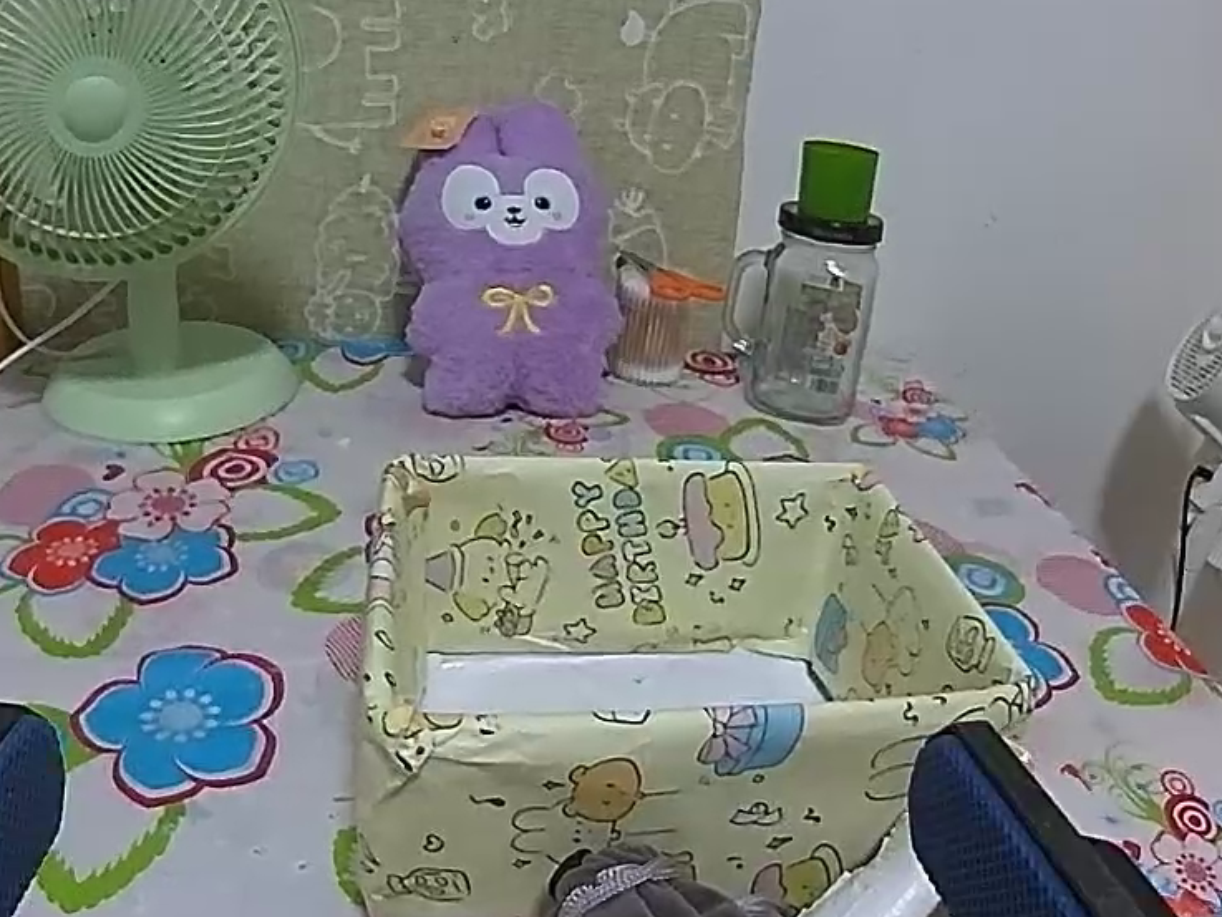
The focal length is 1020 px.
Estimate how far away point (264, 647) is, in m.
0.42
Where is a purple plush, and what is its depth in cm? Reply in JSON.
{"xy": [503, 224], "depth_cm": 64.3}
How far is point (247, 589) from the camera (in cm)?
46.4
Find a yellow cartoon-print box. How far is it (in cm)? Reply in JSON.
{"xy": [715, 665], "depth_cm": 40.6}
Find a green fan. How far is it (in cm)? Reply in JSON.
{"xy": [106, 52], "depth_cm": 46.7}
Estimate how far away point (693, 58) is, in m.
0.70
